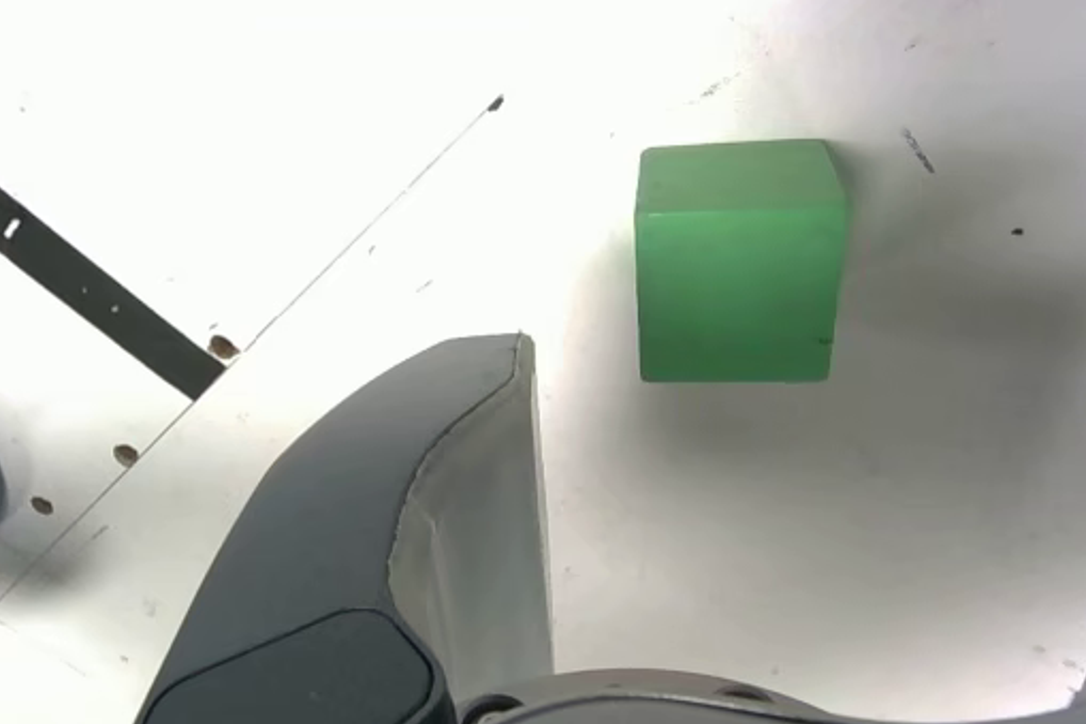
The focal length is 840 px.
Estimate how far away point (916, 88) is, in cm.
17.8
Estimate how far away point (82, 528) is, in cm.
30.7
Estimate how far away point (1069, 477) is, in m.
0.229
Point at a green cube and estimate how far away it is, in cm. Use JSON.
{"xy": [739, 225], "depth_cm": 16.1}
